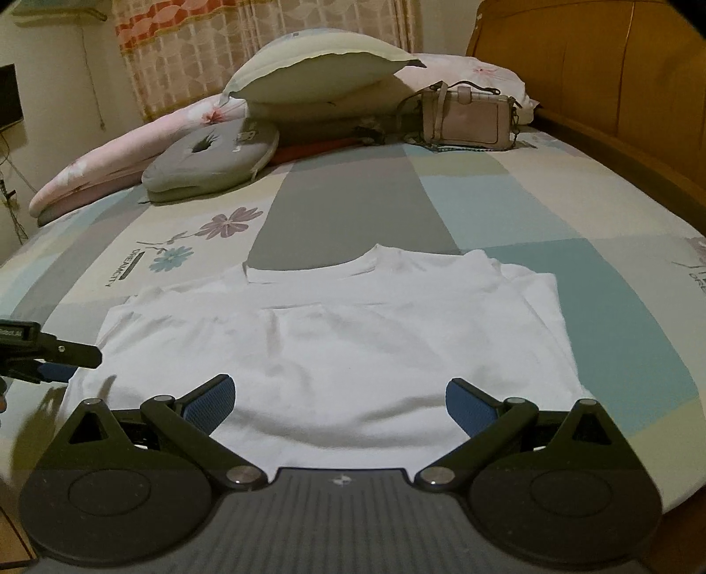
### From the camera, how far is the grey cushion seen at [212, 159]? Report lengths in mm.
606 mm

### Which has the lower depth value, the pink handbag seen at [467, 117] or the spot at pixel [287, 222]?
the spot at pixel [287, 222]

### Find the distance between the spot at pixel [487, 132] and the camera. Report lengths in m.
0.603 m

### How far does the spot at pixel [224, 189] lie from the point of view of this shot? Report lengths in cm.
61.8 cm

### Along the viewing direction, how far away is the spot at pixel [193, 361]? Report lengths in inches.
9.9 in

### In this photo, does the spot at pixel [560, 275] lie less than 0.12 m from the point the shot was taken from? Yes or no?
no

